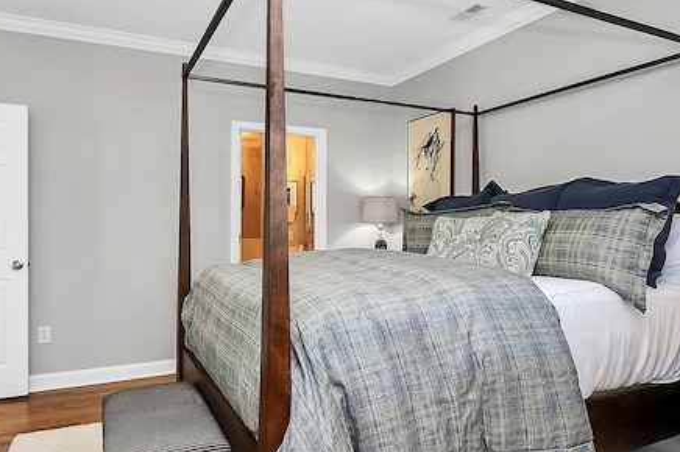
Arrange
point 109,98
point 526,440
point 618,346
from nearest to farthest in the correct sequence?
1. point 526,440
2. point 618,346
3. point 109,98

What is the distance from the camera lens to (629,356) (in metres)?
2.13

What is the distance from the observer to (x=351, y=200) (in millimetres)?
5179

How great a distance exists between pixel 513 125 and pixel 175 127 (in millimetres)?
2616

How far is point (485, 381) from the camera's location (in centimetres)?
173

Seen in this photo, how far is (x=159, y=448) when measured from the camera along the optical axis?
5.57ft

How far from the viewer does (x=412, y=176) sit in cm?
495

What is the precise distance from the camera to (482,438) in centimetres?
173

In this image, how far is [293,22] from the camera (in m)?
3.96

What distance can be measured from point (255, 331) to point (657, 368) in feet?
5.55

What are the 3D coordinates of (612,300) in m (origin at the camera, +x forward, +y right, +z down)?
(2.12, 1.07, 0.29)

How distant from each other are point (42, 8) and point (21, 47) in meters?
0.41

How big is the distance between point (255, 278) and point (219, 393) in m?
0.49

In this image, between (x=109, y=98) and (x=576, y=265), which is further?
(x=109, y=98)

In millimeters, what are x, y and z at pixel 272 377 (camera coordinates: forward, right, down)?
(1445, -185, 414)

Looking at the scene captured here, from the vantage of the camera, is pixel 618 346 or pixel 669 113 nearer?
pixel 618 346

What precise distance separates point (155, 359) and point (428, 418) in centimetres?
320

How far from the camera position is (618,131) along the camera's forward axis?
306 centimetres

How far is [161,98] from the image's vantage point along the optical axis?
4255mm

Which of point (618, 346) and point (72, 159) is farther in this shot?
point (72, 159)

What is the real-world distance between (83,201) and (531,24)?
347 centimetres

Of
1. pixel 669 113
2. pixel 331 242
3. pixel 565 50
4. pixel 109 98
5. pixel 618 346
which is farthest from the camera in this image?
pixel 331 242

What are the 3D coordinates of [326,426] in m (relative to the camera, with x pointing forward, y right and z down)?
(1.44, -0.04, 0.54)
